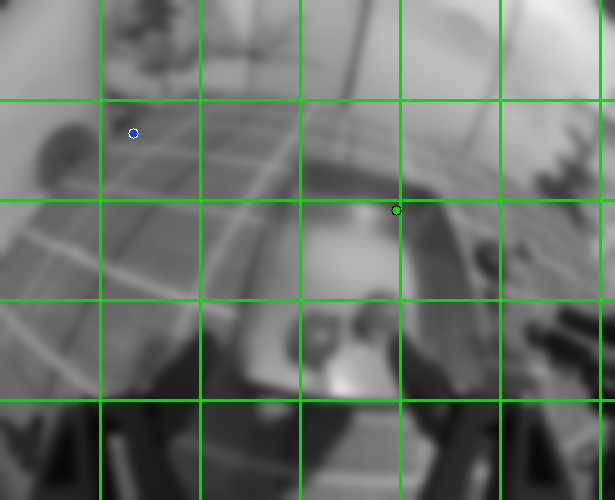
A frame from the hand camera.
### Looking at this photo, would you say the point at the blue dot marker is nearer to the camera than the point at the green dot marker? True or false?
false

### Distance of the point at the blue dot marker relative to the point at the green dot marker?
The distance is about 48.6 centimetres.

